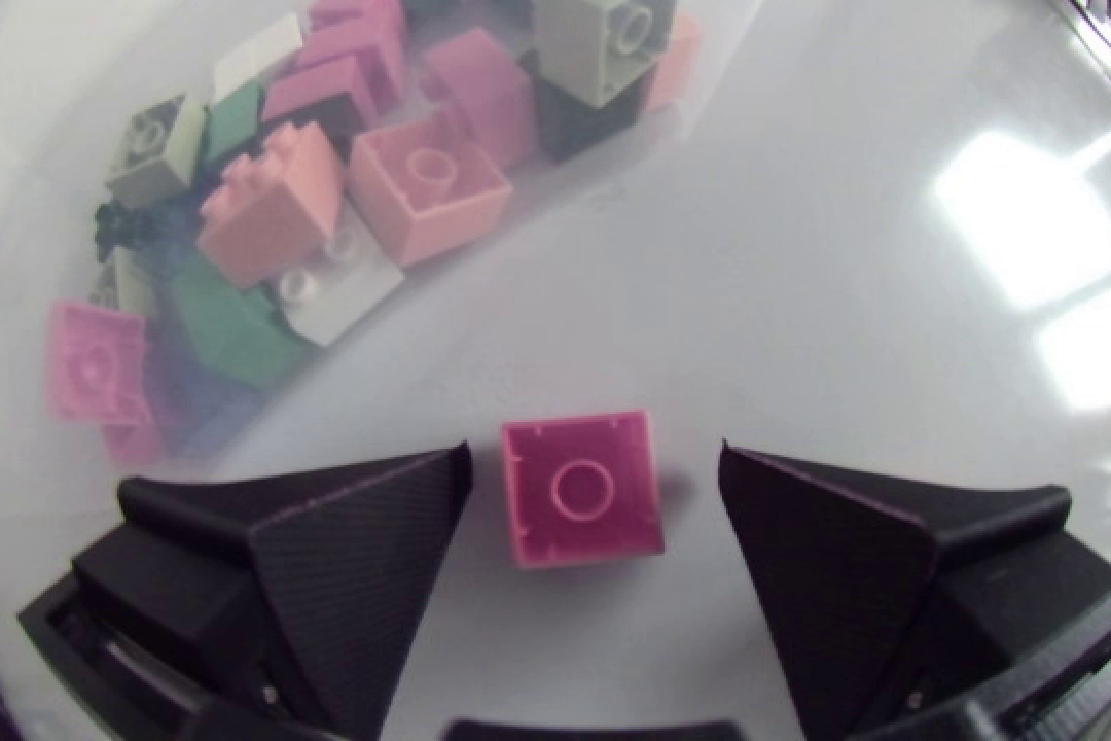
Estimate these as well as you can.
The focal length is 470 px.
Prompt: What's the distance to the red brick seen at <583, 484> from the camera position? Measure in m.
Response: 0.096 metres.

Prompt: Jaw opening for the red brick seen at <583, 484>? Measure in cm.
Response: 3.2 centimetres.

